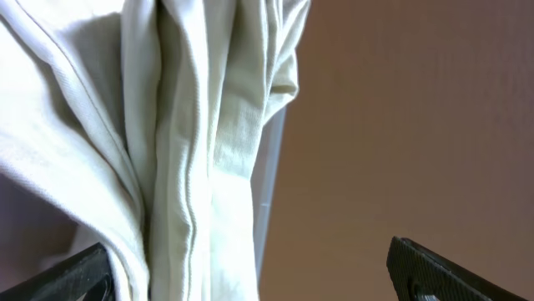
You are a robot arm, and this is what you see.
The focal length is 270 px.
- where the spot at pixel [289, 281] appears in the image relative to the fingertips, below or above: below
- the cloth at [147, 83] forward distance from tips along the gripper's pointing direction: 37 mm
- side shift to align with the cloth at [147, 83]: left: 47 mm
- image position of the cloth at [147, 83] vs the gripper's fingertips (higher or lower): higher
